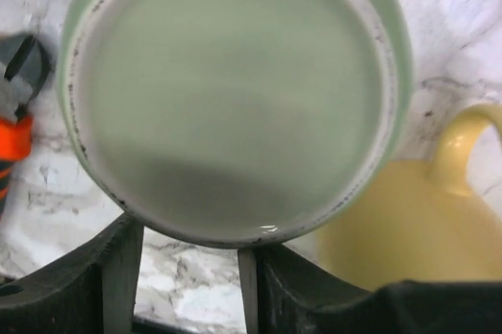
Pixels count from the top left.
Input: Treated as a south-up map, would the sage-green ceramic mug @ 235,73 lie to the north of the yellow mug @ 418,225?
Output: no
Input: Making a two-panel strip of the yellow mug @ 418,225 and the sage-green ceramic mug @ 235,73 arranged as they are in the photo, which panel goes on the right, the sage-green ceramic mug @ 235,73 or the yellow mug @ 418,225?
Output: the yellow mug
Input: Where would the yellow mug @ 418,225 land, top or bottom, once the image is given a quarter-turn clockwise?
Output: bottom
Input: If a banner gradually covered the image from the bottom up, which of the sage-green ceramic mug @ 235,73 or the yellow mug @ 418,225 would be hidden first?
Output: the yellow mug
